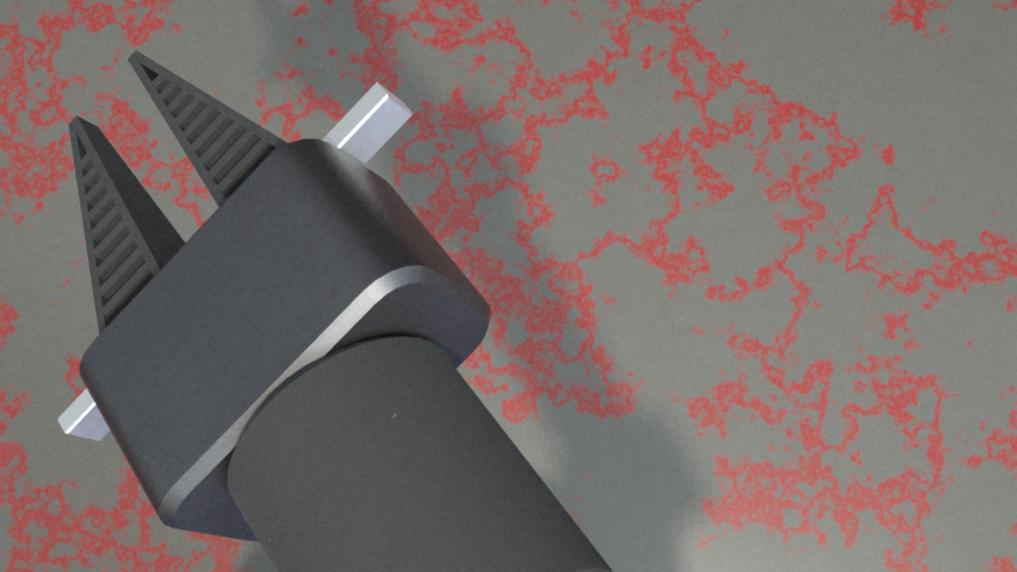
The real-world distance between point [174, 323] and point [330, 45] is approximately 1322mm.
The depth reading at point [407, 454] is 262mm.
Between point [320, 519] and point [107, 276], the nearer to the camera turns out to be point [320, 519].
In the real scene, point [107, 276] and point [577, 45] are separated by 1288mm, point to point.
